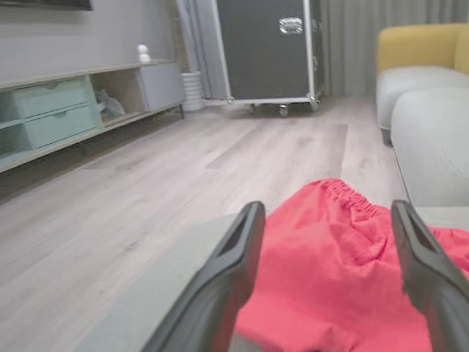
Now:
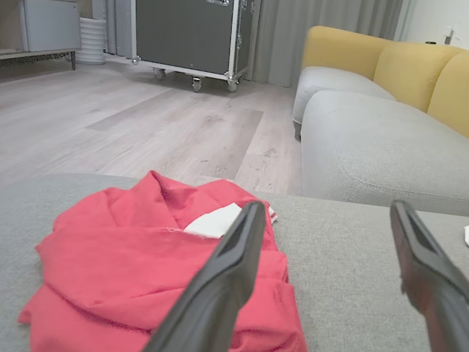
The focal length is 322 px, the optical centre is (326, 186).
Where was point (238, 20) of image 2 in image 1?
[312, 43]
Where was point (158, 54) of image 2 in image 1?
[248, 91]
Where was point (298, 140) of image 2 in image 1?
[388, 146]
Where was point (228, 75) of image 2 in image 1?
[310, 96]
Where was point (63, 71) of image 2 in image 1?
[176, 122]
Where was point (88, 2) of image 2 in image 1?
[185, 59]
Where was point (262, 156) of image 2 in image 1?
[357, 168]
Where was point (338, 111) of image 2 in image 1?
[433, 112]
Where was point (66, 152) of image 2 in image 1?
[195, 191]
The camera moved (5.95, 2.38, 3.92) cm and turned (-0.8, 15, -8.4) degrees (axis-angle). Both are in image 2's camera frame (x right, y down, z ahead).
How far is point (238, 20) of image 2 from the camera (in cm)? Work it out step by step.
Match in image 1: (312, 43)
Lens distortion: small
Corrected for the turn = (312, 43) rotated by (0.8, -15, 8.4) degrees = (247, 25)
Shift in x = 247 - 238 = 9 px, too small to triangulate
Depth by eye ~ 229.6 cm
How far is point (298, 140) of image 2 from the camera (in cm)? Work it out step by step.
Match in image 1: (388, 146)
Lens distortion: small
Corrected for the turn = (388, 146) rotated by (0.8, -15, 8.4) degrees = (309, 145)
Shift in x = 309 - 298 = 11 px
Pixels from centre = 309 - 326 = -17 px
Depth = (focal length * move right - pixels from centre * move ahead) / shift = (322 * 5.95 - (-17) * 3.92) / 11 = (1915.9 - (-66.64)) / 11 = 1982.54 / 11 = 180.2 cm
